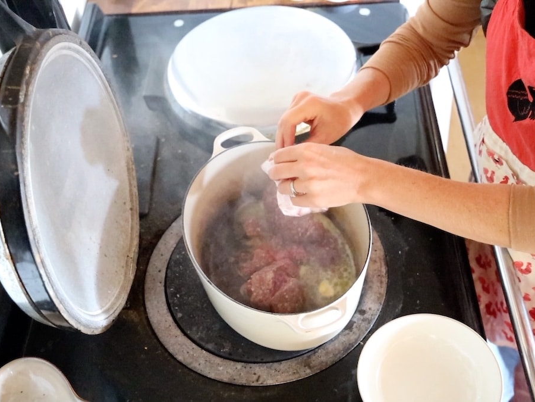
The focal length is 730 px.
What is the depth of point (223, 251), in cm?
102.0
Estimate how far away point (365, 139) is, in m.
1.163
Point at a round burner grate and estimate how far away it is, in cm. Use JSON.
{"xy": [226, 343], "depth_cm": 94.9}
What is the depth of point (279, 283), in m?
0.959
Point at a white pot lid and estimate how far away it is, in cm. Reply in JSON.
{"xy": [258, 63], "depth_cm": 121.7}
